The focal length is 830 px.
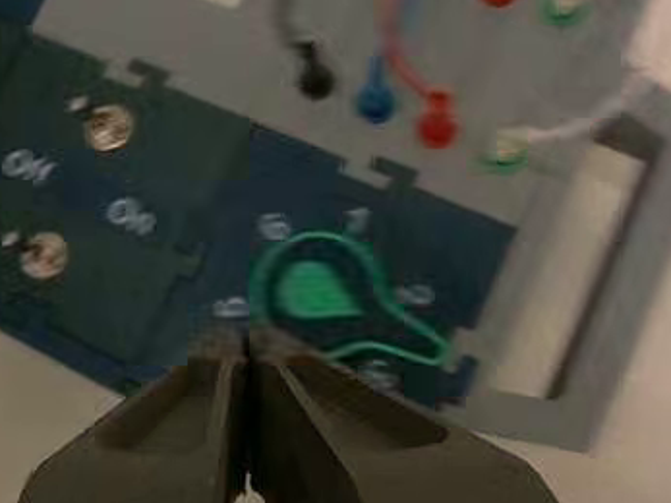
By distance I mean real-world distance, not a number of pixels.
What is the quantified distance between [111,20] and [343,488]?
0.27 m

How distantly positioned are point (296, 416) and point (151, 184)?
210mm

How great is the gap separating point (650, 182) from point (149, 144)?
17.1 cm

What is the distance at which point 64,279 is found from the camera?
11.47 inches

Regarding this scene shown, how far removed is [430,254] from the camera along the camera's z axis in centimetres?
28.7

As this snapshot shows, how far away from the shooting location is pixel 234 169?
11.63 inches

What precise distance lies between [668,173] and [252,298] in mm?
142

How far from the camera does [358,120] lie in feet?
0.97

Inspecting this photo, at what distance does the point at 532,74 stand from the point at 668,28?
4.87 inches

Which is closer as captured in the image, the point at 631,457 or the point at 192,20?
the point at 192,20

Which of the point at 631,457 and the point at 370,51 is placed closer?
the point at 370,51

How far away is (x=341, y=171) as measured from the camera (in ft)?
0.96

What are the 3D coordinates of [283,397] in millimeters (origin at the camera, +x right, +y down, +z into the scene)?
(-7, 19, 107)

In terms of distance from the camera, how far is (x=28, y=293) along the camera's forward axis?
11.47 inches

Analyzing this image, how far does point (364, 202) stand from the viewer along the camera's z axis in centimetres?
29.1

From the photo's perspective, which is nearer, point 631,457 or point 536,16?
point 536,16

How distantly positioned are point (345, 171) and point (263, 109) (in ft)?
0.12

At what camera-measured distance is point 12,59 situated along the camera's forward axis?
1.005 feet

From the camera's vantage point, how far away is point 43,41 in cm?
30.7

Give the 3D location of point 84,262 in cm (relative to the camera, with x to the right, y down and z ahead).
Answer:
(-9.2, 0.4, 29.2)

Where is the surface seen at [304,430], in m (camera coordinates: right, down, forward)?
(-0.004, 0.021, 0.096)
